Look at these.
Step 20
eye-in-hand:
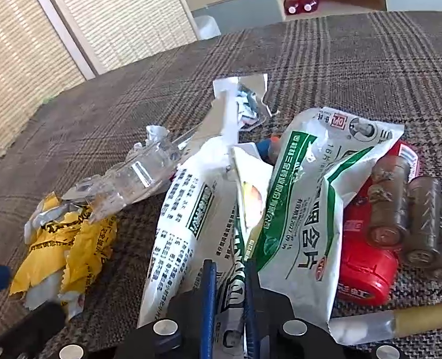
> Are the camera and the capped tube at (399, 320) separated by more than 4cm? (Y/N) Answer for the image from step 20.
Y
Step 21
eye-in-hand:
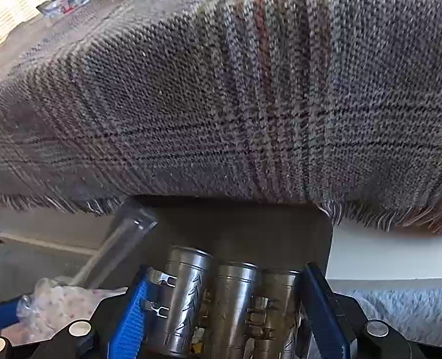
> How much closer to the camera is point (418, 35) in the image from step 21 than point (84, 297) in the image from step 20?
7.1cm
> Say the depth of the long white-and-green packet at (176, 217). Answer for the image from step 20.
13.0cm
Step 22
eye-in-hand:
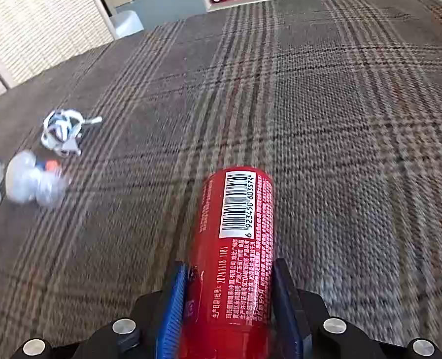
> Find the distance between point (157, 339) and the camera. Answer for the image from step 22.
7.3cm
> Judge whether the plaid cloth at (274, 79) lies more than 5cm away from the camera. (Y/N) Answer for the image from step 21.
Y
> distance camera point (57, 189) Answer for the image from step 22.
20.1cm
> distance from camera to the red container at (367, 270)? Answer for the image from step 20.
10.7cm
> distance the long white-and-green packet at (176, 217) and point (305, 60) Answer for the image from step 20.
24.6cm
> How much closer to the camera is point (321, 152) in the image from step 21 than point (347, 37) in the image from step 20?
15.1cm
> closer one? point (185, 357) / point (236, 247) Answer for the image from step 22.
point (185, 357)
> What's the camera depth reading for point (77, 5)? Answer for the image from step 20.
63.6cm
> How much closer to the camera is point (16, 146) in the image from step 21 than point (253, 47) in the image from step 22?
5.6cm
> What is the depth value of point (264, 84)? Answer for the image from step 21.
13.0cm
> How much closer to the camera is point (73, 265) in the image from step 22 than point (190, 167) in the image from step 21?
3.2cm
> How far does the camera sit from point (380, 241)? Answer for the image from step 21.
30.5cm
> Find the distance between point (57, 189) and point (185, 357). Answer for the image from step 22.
16.3cm
